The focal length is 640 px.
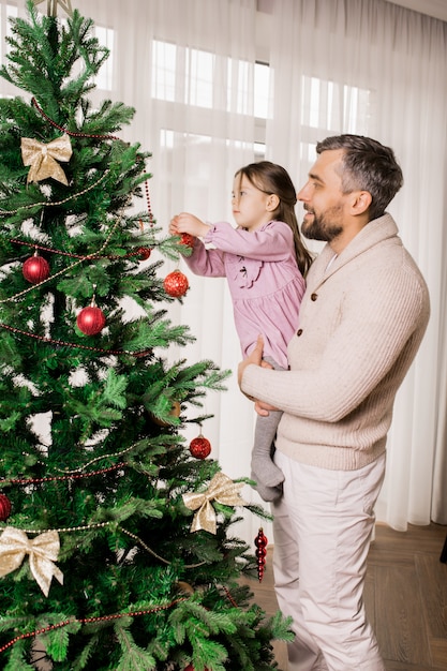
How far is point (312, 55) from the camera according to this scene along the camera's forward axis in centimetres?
314

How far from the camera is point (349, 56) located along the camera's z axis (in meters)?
3.24

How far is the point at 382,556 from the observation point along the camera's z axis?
3205 millimetres

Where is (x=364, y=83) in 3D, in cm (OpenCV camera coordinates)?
(73, -129, 330)

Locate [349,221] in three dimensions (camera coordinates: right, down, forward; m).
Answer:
(0.33, -0.29, 1.66)

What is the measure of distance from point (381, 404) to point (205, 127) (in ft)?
5.80

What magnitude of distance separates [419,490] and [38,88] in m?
3.10

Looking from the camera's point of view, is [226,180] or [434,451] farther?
[434,451]

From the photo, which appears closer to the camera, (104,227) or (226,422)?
(104,227)

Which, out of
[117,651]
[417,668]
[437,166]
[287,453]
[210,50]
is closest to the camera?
[117,651]

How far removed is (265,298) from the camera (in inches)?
76.0

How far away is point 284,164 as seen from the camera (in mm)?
3111

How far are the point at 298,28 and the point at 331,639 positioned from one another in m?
2.69

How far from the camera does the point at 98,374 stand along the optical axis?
1.46 m

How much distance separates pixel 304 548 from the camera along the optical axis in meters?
1.69

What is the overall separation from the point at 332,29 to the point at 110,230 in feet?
7.95

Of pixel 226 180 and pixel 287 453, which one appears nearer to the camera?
pixel 287 453

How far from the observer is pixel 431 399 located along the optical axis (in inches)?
142

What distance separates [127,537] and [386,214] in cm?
101

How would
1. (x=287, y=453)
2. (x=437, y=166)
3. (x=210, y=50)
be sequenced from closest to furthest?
(x=287, y=453), (x=210, y=50), (x=437, y=166)

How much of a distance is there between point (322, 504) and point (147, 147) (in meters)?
1.78

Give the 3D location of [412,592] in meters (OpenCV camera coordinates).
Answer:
(0.83, 1.12, 2.82)

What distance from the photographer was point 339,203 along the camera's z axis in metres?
1.64
